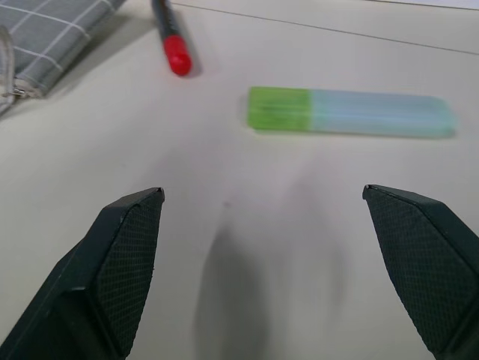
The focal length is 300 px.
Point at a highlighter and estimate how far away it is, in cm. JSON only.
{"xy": [349, 114], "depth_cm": 16.2}
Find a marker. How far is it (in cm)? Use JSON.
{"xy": [171, 42], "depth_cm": 20.9}
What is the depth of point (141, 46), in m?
0.24
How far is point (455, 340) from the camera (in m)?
0.06
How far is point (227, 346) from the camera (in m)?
0.11
